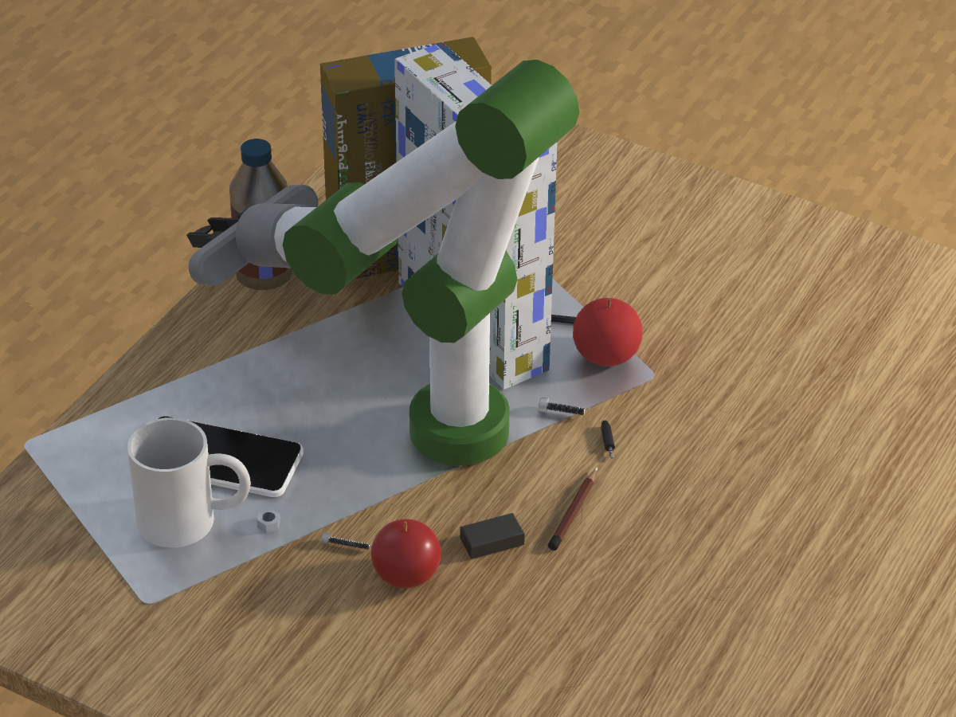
Distance of the spot at pixel (0, 385) from the lens?

~3.60 m.

How far do you reckon the spot at pixel (289, 176) is from the bolt at (558, 407)?

~1.70 m.

From the spot at pixel (135, 1), how far is the pencil at (572, 511)?

~2.36 m.

So how far is the plug at (608, 437) from the spot at pixel (472, 257)?

~0.27 m.

What's the depth to the bolt at (558, 407)?

~2.37 m.

